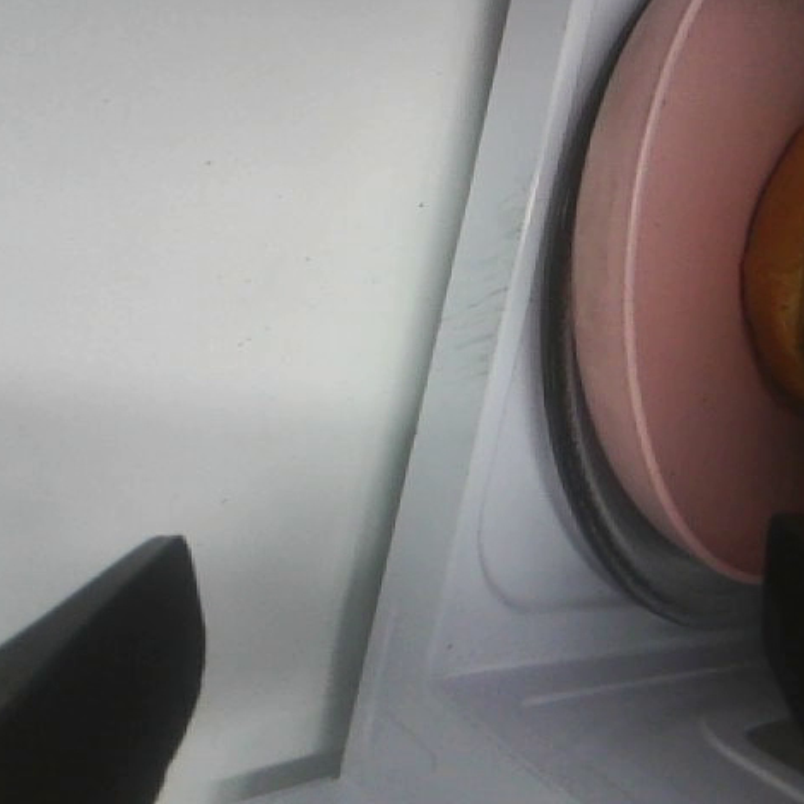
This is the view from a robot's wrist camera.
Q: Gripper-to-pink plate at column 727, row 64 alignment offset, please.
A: 7.8 cm right, 6.4 cm up
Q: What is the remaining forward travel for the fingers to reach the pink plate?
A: approximately 16.2 cm
